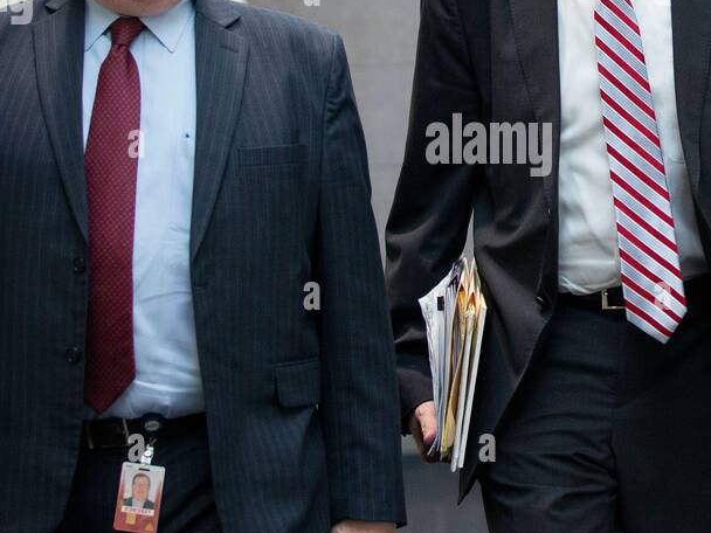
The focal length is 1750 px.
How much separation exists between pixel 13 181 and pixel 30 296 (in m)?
0.15

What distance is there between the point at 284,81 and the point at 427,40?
44 cm

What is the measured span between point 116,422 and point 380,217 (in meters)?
6.84

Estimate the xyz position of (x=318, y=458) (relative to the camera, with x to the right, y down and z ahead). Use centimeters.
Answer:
(-5, 26, 244)

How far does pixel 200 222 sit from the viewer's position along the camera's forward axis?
2322mm

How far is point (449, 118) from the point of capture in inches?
109

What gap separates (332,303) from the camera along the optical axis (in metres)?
2.45

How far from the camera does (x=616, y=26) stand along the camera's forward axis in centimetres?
260

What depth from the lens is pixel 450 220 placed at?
2.85 m

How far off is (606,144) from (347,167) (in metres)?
0.41

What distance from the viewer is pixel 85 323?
2.32 metres

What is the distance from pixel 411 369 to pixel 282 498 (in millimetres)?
522

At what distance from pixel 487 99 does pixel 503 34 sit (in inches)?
4.3

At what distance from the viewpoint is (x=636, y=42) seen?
259 cm

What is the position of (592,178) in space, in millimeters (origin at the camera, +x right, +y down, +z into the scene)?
(353, -132, 2599)

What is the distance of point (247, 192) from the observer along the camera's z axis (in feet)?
7.76

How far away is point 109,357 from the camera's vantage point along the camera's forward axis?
7.66 ft

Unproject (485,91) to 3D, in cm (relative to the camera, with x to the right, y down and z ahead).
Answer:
(20, -28, 275)
